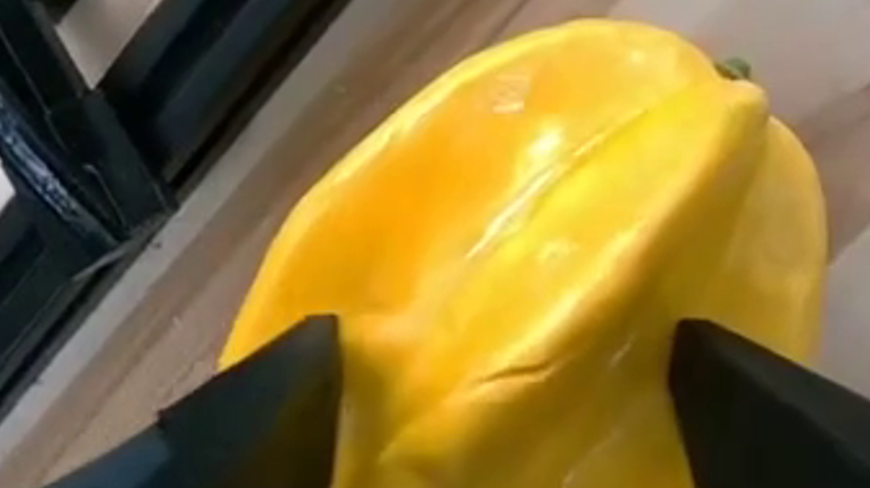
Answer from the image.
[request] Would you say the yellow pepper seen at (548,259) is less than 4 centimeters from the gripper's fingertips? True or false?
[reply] true
